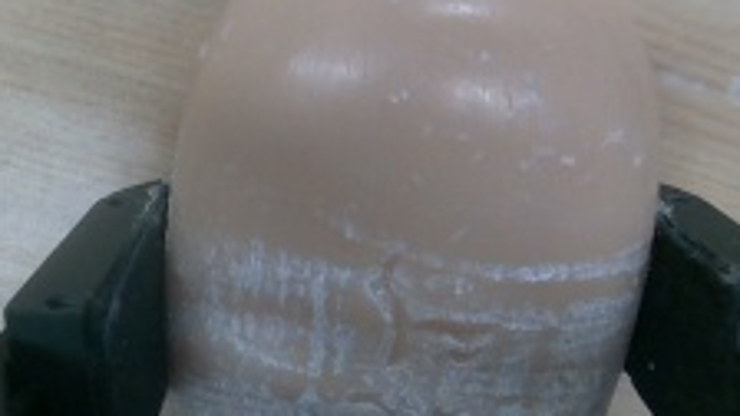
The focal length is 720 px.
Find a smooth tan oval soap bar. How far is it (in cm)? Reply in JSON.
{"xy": [414, 209], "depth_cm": 7.0}
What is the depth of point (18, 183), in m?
0.10
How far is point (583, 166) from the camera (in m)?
0.07
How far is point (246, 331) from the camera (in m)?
0.08
